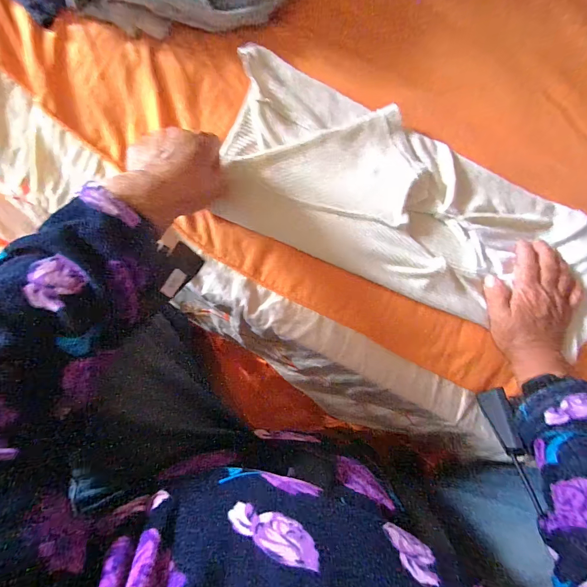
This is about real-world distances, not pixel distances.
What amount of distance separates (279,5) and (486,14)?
0.285m

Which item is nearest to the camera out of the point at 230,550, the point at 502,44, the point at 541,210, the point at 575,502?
the point at 230,550

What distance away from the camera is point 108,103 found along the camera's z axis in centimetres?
38.0

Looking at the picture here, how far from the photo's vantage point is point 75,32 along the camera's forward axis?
0.389m

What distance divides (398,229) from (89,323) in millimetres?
325

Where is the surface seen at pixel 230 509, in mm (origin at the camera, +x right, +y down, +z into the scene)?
(-38, 128, 187)

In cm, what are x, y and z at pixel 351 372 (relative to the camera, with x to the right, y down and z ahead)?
(6.7, 9.4, 38.1)

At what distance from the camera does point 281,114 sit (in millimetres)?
396

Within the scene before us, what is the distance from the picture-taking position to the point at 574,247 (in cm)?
42.9

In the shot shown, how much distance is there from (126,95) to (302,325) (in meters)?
0.324

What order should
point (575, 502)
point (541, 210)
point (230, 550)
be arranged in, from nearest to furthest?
point (230, 550) → point (575, 502) → point (541, 210)

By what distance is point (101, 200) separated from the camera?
23.2cm

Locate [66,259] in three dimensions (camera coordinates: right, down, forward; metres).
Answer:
(-0.152, -0.022, 0.221)

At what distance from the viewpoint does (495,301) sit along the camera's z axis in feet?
1.315

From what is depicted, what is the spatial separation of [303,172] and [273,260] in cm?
10.8

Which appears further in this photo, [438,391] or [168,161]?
[438,391]

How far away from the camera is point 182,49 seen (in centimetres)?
40.0

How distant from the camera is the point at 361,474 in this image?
0.952ft

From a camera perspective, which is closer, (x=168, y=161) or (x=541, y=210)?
(x=168, y=161)

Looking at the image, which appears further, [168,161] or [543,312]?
[543,312]

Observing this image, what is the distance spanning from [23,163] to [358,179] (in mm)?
364

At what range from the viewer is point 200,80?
0.397 m

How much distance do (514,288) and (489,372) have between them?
0.104 m
